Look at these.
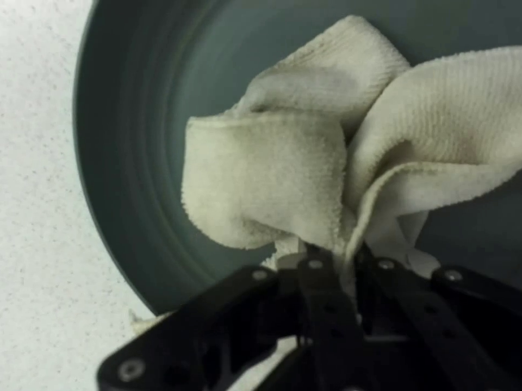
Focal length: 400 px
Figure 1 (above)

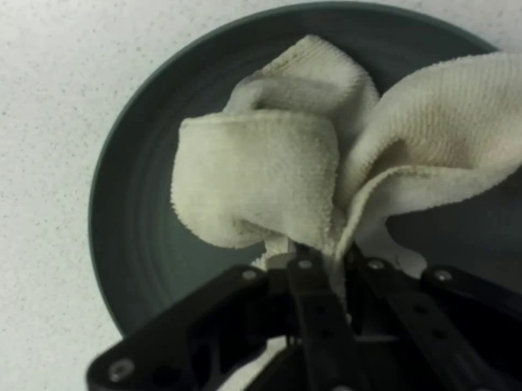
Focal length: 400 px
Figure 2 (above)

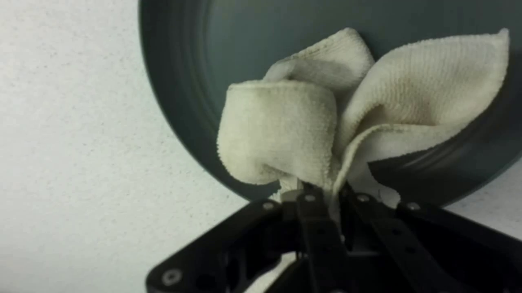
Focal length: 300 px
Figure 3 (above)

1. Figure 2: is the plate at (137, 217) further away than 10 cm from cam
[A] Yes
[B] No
[A]
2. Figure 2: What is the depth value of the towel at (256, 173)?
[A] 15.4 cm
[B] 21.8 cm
[A]
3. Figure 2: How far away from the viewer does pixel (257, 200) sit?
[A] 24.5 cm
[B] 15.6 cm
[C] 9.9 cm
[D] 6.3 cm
[B]
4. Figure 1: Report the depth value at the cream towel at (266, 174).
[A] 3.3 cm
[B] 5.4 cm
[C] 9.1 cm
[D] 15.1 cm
[D]
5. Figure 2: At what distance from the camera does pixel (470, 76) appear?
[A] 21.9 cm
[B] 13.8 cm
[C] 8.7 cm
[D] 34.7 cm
[B]
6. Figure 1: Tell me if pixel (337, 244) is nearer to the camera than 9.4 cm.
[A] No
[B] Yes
[A]
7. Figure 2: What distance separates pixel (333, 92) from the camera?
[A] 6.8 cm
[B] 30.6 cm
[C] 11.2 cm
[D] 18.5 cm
[D]
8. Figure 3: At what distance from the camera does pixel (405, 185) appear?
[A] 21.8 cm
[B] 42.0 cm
[A]
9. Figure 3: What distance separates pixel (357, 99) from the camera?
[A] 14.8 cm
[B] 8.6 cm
[A]
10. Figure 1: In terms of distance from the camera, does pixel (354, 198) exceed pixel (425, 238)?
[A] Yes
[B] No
[B]
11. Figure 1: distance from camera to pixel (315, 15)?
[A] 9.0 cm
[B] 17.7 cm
[B]
